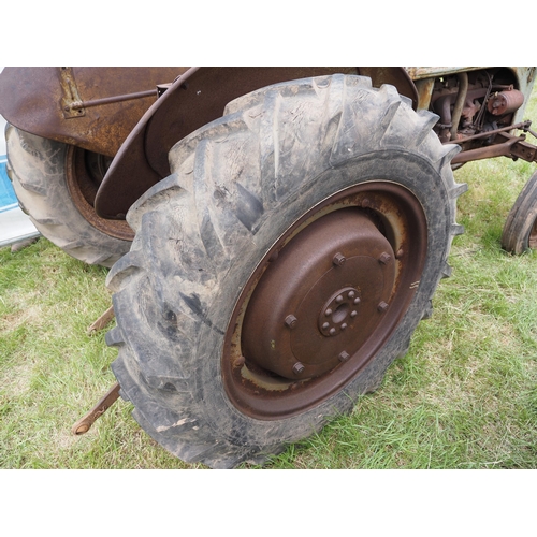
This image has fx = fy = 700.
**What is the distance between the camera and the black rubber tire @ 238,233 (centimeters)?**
The camera is separated from the black rubber tire @ 238,233 by 187.5 centimeters.

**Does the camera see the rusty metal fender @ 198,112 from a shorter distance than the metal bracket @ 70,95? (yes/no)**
yes

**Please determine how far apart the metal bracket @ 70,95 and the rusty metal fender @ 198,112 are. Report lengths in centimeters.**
The metal bracket @ 70,95 and the rusty metal fender @ 198,112 are 60.2 centimeters apart.

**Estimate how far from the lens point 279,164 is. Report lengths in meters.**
From where the picture was taken, point 279,164 is about 1.881 meters away.

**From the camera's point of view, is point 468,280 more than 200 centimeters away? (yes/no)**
yes

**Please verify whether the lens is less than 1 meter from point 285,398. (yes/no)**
no

